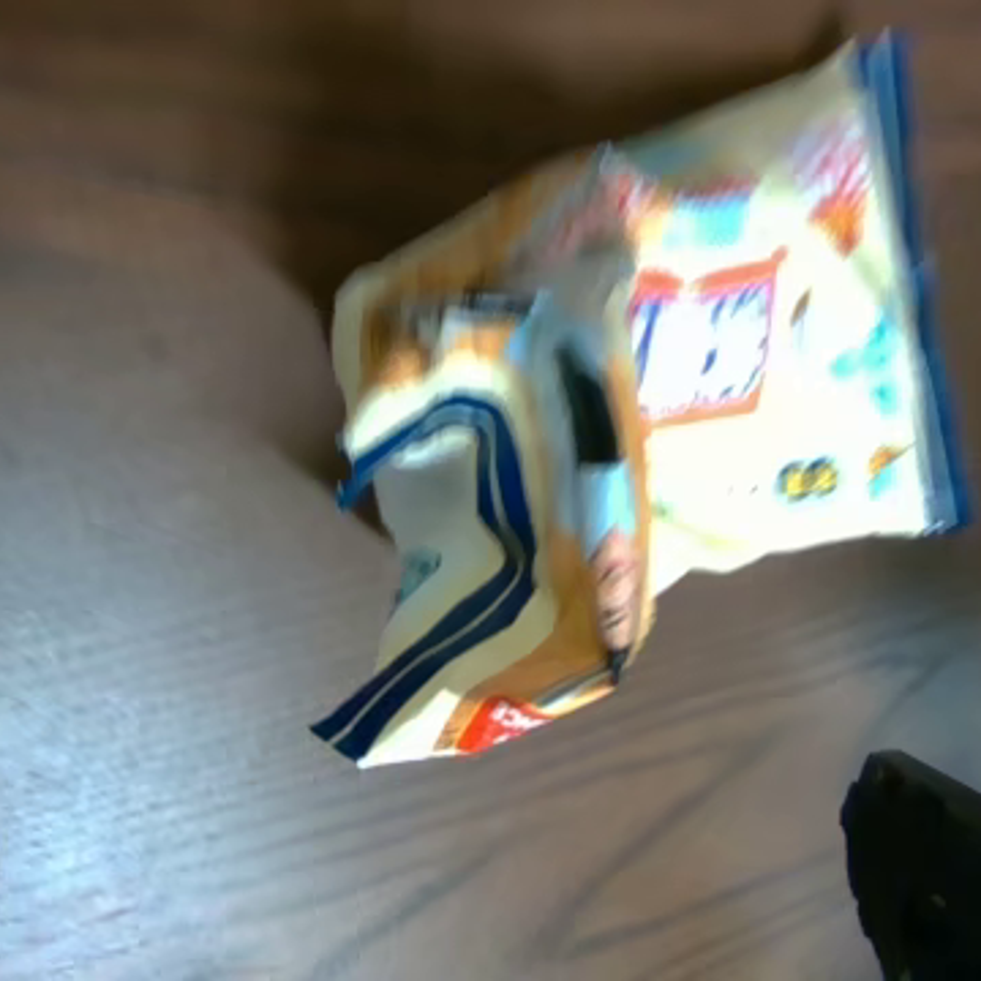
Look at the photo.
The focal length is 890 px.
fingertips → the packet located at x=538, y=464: 0.076 m
